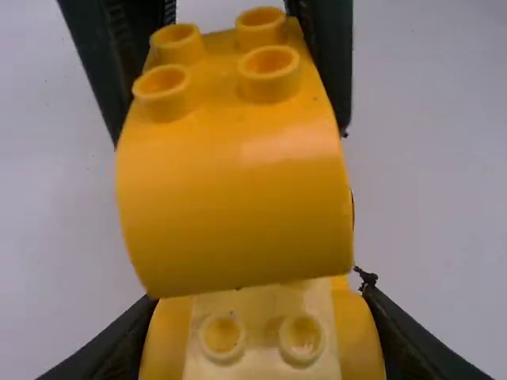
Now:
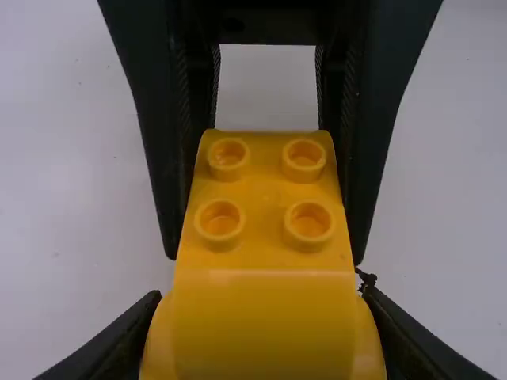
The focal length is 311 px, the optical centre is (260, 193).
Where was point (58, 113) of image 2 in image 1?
[27, 134]
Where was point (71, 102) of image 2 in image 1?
[40, 122]
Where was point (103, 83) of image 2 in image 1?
[69, 100]
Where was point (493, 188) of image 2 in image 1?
[442, 148]
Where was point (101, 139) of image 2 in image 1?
[71, 152]
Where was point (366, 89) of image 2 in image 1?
moved
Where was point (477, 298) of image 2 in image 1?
[431, 247]
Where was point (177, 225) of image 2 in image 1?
on the gripper
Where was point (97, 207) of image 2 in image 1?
[72, 214]
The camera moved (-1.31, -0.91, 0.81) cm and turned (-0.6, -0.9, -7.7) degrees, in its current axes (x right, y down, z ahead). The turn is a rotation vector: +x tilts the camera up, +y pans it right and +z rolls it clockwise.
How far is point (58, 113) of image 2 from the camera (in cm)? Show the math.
In image 1: (27, 134)
Lens distortion: small
Without the rotation = (27, 134) rotated by (0.6, 0.9, 7.7) degrees = (44, 101)
Disparity in x = 44 - 58 = -14 px
Pixels from centre = 44 - 260 = -216 px
Depth = (focal length * move right - pixels from centre * move ahead) / disparity = (311 * (-1.31) - (-216) * 0.81) / (-14) = (-407.41 - (-174.96)) / (-14) = -232.45 / (-14) = 16.6 cm
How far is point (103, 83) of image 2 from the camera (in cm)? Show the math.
In image 1: (69, 100)
Lens distortion: small
Without the rotation = (69, 100) rotated by (0.6, 0.9, 7.7) degrees = (89, 73)
Disparity in x = 89 - 103 = -14 px
Pixels from centre = 89 - 260 = -171 px
Depth = (focal length * move right - pixels from centre * move ahead) / disparity = (311 * (-1.31) - (-171) * 0.81) / (-14) = (-407.41 - (-138.51)) / (-14) = -268.9 / (-14) = 19.2 cm
